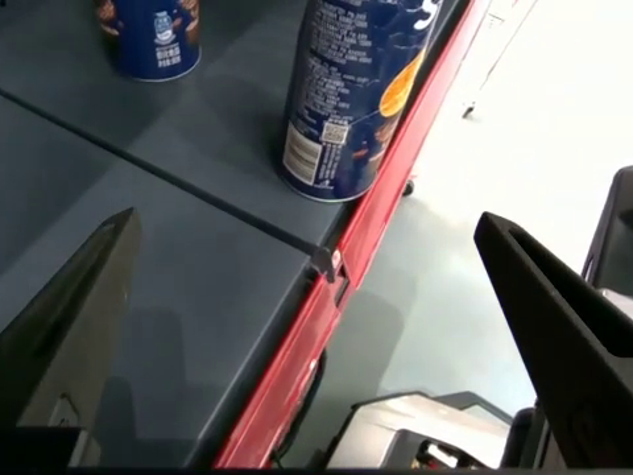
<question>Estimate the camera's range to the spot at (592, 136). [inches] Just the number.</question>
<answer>71.8</answer>
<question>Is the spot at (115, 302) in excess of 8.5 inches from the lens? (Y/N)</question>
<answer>N</answer>
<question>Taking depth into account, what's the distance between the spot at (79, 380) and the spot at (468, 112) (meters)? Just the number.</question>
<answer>1.966</answer>
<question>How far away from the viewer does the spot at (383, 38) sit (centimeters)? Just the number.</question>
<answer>18.6</answer>
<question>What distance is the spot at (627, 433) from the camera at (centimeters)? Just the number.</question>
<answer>7.8</answer>
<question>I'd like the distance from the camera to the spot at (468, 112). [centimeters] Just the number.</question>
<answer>185.1</answer>
